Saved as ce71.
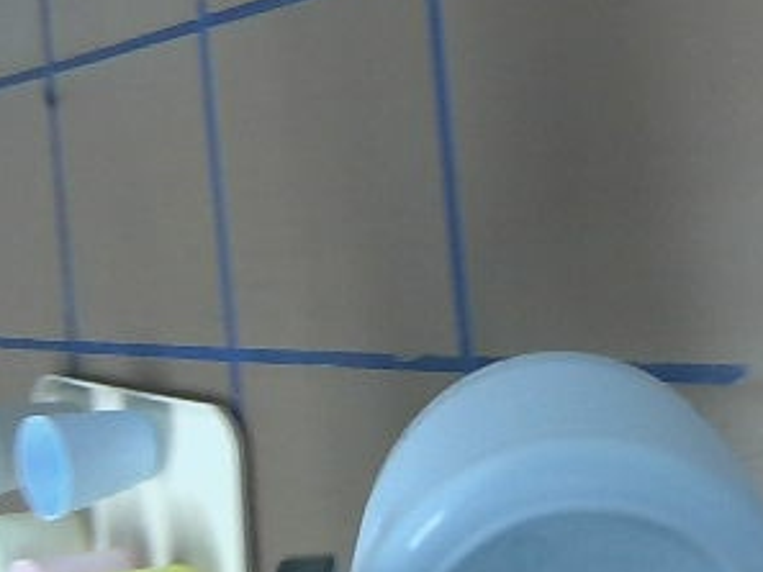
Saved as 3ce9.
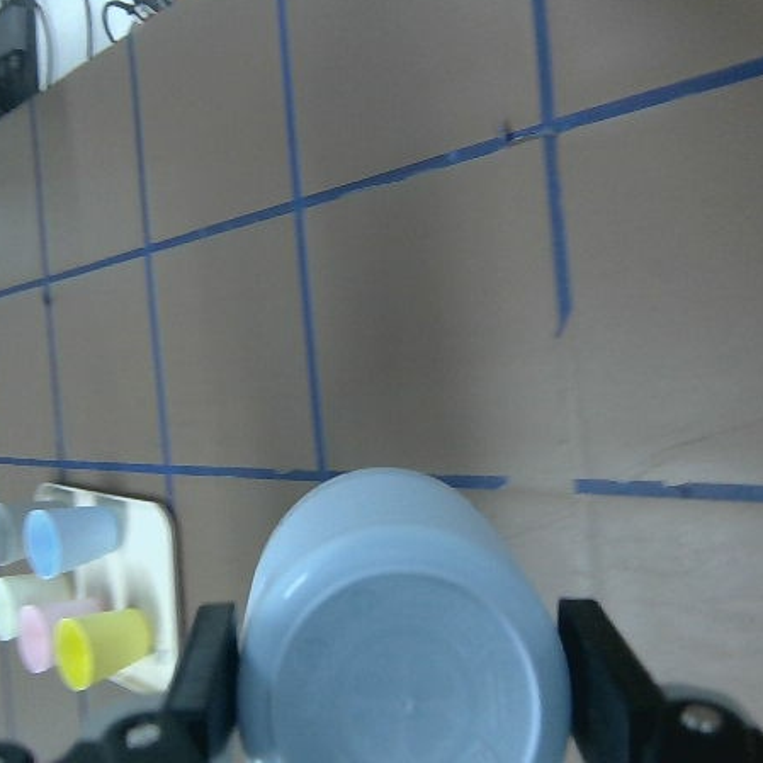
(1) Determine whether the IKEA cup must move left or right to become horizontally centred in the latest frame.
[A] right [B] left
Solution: A
